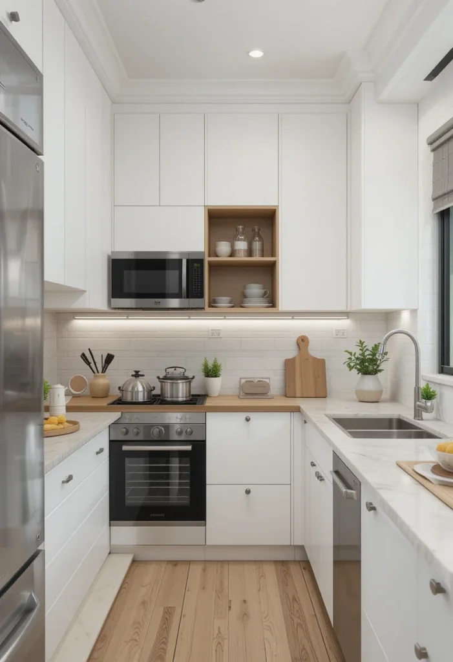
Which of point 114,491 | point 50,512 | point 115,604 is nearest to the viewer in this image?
point 50,512

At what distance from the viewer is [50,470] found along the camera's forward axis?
1.97 meters

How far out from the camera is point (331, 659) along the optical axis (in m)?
2.15

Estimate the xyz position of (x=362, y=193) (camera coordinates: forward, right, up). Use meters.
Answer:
(3.03, 0.80, 0.81)

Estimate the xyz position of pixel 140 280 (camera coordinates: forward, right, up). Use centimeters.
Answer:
(329, -55, 33)

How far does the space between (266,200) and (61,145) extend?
4.67ft

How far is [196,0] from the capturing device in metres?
2.41

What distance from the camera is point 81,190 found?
2674mm

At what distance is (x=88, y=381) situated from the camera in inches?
142

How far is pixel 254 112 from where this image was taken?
331 centimetres

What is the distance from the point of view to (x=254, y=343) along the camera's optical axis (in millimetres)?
3654

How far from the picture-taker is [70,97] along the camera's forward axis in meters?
2.46

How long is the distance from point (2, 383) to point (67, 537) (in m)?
1.27

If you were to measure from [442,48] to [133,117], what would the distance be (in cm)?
187

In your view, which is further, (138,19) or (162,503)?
(162,503)

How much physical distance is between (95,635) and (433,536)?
1753mm

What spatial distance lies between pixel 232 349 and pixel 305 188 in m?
1.20

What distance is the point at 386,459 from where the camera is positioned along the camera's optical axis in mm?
1848

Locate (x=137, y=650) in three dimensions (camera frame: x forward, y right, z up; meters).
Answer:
(2.23, -0.39, -1.39)

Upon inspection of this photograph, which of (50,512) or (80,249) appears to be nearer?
(50,512)

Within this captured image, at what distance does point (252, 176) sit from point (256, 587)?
245 centimetres

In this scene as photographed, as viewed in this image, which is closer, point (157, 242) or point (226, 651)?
point (226, 651)

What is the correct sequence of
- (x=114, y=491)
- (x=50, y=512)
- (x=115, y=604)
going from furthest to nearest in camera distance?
(x=114, y=491) > (x=115, y=604) > (x=50, y=512)
